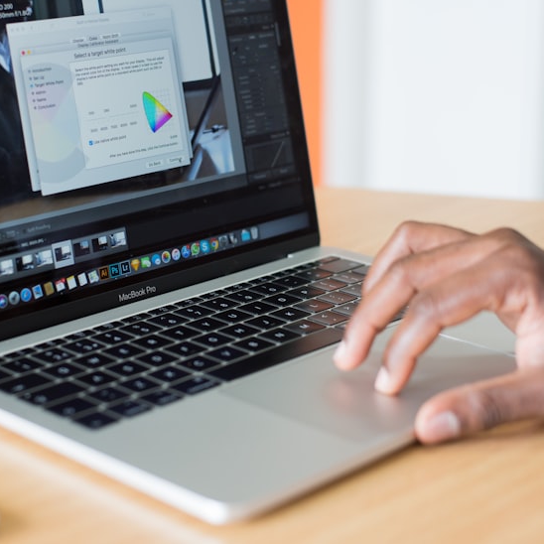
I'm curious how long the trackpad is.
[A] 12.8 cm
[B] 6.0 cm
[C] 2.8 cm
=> [A] 12.8 cm
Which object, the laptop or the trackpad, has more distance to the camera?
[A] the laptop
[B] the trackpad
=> [A] the laptop
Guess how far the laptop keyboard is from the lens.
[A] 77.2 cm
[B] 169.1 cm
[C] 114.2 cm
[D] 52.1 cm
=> [A] 77.2 cm
